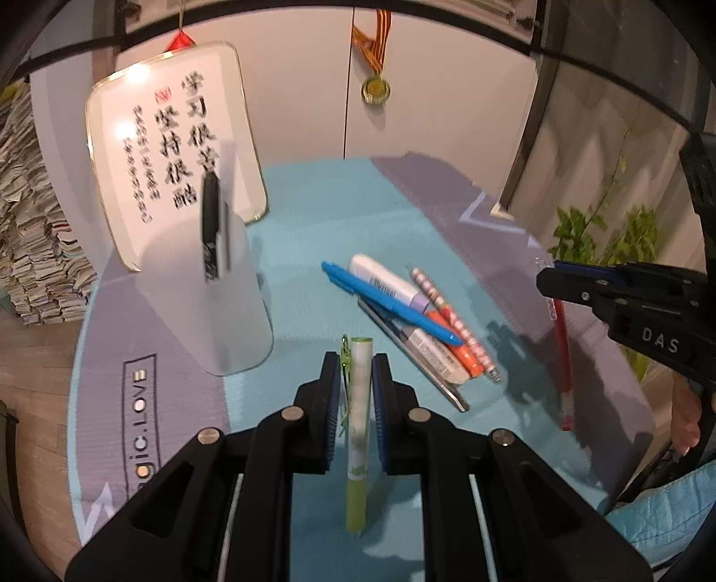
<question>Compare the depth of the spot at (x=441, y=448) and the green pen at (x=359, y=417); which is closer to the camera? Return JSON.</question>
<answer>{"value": "spot at (x=441, y=448)"}</answer>
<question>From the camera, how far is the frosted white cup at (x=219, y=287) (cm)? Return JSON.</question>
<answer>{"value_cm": 12.4}</answer>
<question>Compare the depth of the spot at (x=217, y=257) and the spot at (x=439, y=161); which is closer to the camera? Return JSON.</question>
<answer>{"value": "spot at (x=217, y=257)"}</answer>
